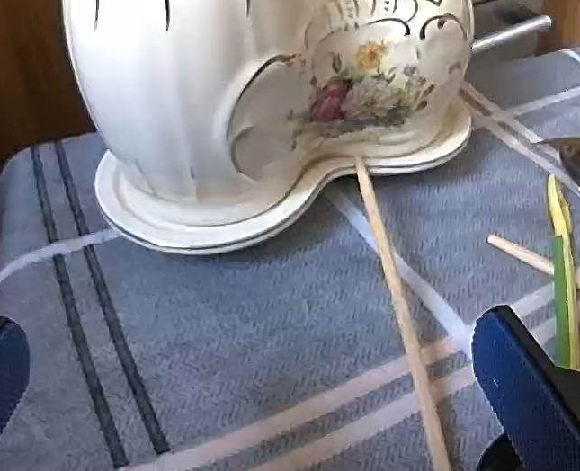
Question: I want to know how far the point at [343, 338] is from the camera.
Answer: roughly 0.202 m

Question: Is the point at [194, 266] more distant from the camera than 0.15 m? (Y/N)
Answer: Y

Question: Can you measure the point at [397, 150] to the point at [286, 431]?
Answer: roughly 0.131 m

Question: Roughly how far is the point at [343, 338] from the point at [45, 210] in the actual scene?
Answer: roughly 0.155 m

